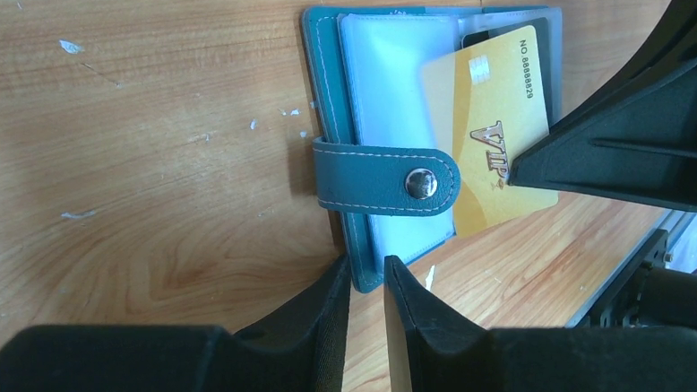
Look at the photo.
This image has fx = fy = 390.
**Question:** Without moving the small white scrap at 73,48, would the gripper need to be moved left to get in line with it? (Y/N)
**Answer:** Y

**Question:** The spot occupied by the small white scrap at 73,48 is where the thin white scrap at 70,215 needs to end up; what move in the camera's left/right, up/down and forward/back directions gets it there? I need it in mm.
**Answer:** right 4mm; up 39mm; back 4mm

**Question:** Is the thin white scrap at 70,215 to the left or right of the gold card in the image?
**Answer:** left

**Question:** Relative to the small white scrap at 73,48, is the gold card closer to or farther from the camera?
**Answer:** farther

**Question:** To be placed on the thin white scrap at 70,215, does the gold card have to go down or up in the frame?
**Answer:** down

